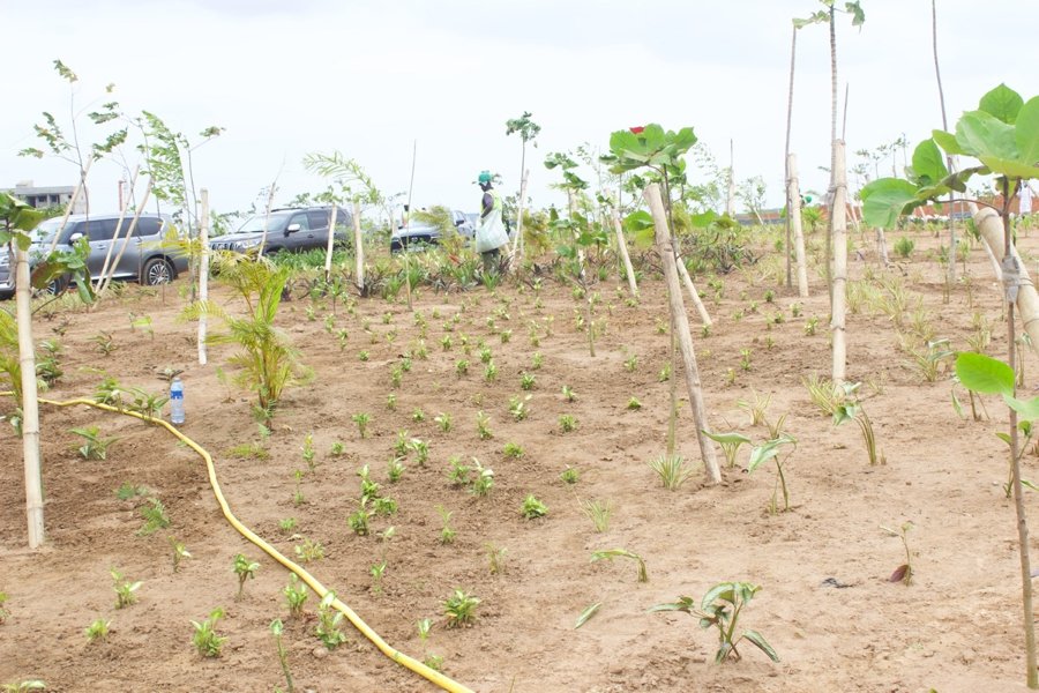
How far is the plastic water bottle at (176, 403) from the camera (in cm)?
621.5
